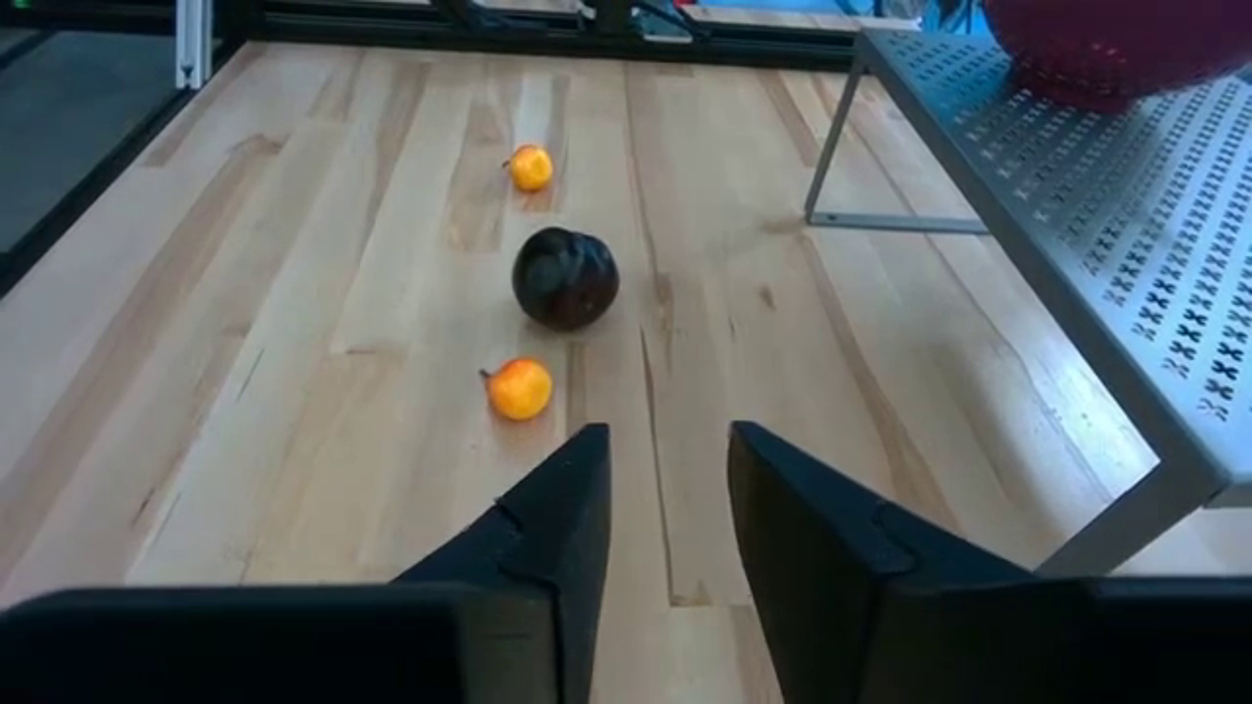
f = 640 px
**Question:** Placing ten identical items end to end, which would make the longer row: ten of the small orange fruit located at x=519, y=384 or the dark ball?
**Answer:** The dark ball

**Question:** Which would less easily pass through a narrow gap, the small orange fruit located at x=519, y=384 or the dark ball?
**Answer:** The dark ball

